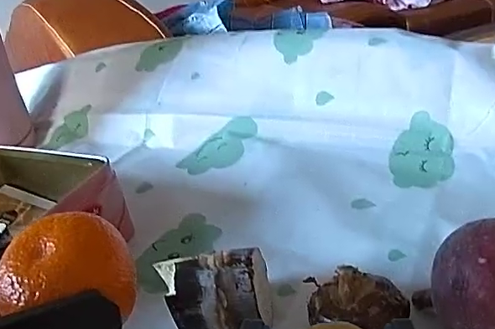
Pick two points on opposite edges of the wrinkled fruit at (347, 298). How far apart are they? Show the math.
Actual size ≈ 4.0 cm
Edges: (313, 290), (408, 315)
Apparent size = √((408 - 313)² + (315 - 290)²) = 98 px
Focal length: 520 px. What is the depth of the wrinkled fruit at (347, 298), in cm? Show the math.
Depth = focal length × actual size / apparent size = 520 × 4.0 / 98 = 21.2 cm
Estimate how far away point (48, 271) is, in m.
0.132
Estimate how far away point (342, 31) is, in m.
0.387
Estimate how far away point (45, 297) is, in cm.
12.9
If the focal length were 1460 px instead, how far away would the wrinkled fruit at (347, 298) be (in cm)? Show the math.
Depth = focal length × actual size / apparent size = 1460 × 4.0 / 98 = 59.6 cm
